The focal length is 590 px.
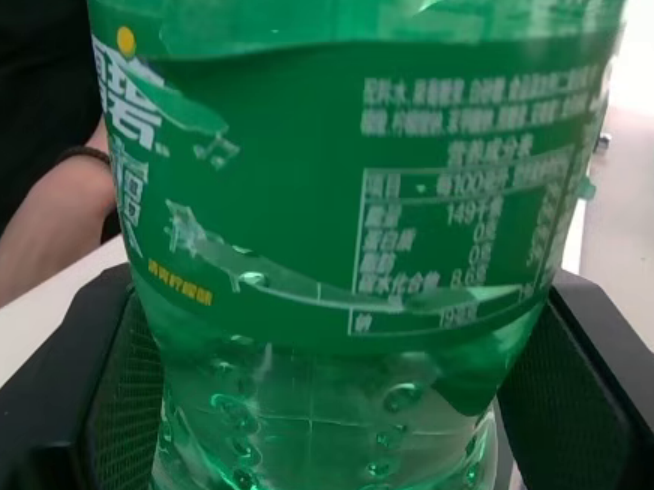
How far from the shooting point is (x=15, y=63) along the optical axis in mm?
458

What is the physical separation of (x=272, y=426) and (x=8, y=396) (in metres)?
0.03

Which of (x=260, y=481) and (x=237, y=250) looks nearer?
(x=237, y=250)

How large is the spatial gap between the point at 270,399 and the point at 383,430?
0.57 inches

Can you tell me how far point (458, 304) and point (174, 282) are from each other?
3.0 centimetres

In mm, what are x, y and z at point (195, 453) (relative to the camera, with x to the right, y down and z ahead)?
(-19, 30, 84)

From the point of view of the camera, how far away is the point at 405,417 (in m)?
0.07

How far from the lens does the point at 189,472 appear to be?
0.285ft

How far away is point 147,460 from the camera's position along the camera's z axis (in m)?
0.08

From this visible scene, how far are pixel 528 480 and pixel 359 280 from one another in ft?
0.14

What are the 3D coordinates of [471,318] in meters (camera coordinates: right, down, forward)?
(0.015, 0.008, 0.065)

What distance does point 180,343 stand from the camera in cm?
6.9

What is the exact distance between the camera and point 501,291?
0.07 meters

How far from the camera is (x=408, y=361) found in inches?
2.61

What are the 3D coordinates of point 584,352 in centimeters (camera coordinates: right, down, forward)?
(2.9, 1.2, 7.2)

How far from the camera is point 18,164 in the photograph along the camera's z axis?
46.3 cm

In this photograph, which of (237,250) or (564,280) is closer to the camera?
(237,250)

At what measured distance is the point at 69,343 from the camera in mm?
68

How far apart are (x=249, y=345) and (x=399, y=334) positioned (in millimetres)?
16

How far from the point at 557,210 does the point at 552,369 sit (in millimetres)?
22
